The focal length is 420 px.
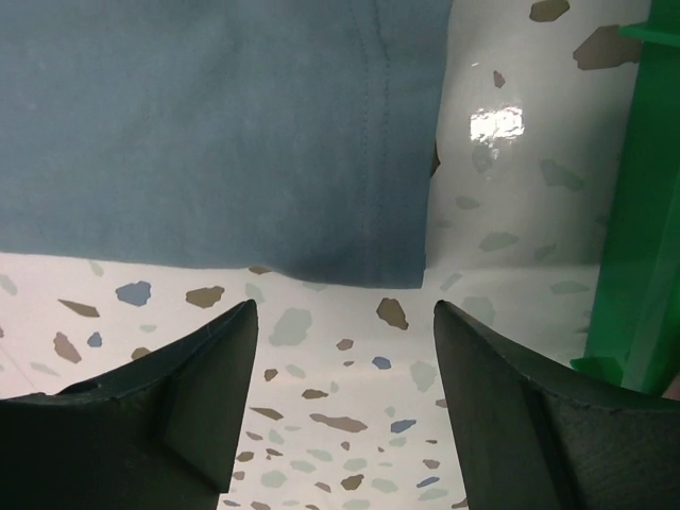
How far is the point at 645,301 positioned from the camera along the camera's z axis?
107 millimetres

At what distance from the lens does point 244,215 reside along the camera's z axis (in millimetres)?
159

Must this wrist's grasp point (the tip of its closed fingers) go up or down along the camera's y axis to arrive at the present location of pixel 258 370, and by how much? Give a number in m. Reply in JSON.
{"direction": "down", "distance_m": 0.036}

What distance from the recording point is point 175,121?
141 millimetres

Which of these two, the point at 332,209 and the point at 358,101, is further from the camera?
the point at 332,209

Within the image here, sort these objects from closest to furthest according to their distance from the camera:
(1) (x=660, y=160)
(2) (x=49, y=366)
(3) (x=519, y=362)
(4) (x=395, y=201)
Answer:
(3) (x=519, y=362) → (1) (x=660, y=160) → (4) (x=395, y=201) → (2) (x=49, y=366)

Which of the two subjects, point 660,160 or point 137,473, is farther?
point 660,160

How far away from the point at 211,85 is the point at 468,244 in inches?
4.18

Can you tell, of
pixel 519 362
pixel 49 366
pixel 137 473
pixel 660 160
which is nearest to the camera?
pixel 137 473

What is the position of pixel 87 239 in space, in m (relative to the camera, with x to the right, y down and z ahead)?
(-0.107, -0.009, 0.170)

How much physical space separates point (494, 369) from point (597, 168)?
9.3 cm

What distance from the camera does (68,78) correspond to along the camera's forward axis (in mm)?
135

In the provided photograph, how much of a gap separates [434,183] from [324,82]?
0.050 meters

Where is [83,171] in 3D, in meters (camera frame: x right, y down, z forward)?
(-0.098, -0.033, 0.153)

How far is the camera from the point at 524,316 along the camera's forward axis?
17.8 cm

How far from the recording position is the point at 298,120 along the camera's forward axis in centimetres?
13.8

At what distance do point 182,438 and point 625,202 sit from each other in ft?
0.480

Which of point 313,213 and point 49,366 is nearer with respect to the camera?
point 313,213

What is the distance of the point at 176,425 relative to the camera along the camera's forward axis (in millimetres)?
80

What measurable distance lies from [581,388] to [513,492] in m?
0.025

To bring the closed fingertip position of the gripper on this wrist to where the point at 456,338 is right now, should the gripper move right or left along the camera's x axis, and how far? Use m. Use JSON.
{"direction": "right", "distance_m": 0.032}

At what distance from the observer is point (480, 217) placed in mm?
153

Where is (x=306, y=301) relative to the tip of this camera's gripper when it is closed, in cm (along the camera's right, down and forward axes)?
(-1.7, -0.1, 3.1)

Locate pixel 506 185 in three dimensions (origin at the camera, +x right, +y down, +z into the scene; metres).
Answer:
(0.055, -0.027, 0.146)

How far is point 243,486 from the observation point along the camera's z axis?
26.9 cm

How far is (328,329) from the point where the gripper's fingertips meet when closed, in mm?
42

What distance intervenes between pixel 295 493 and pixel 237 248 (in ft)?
0.617
